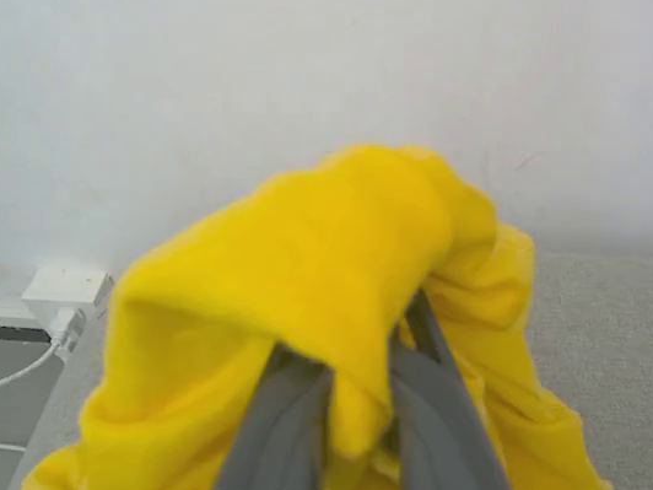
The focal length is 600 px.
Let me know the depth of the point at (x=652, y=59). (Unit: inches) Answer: That's 15.9 in.
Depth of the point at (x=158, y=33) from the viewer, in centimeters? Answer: 49.0 cm or so.
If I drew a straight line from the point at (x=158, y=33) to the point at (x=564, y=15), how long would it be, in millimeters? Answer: Approximately 315 mm.
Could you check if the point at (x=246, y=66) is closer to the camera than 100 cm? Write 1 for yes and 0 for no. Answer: 1
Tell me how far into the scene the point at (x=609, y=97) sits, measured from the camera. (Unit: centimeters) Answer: Roughly 43.7 cm from the viewpoint.
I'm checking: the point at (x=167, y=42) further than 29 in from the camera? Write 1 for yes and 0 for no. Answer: 0
